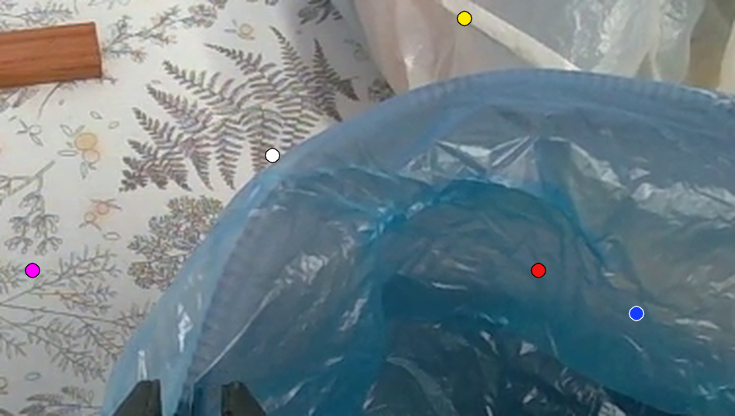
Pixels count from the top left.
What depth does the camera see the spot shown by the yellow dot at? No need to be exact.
40 cm
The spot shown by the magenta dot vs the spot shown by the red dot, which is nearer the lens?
The spot shown by the red dot
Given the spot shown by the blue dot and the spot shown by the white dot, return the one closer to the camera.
The spot shown by the blue dot
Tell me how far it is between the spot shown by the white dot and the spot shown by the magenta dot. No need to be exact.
15 cm
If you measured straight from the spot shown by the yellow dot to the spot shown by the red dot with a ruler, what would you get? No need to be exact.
21 cm
